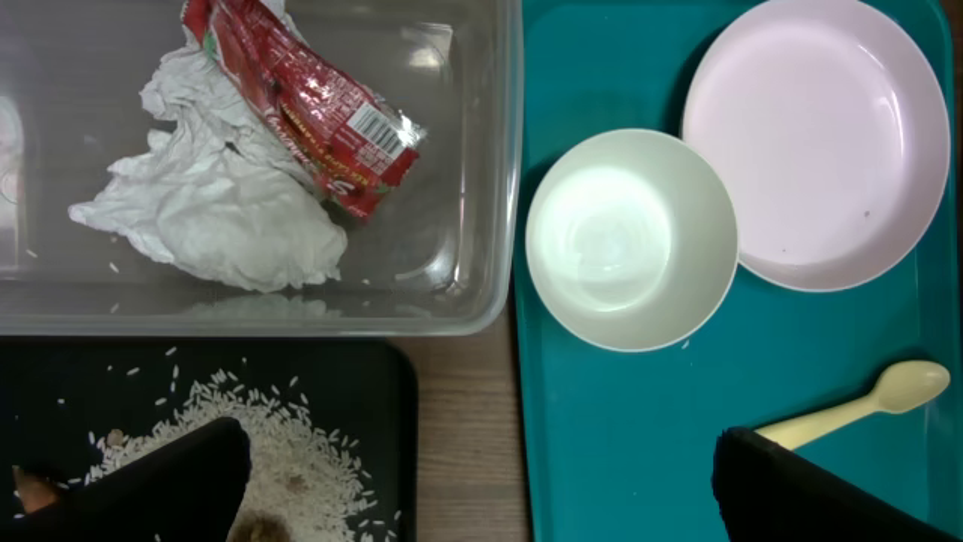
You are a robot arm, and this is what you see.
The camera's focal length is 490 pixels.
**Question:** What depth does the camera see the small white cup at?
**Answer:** 30.5 cm

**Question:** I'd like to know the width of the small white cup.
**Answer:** 11.7 cm

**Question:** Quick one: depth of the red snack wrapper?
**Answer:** 26.1 cm

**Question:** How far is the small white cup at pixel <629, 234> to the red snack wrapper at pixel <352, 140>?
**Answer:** 17.3 cm

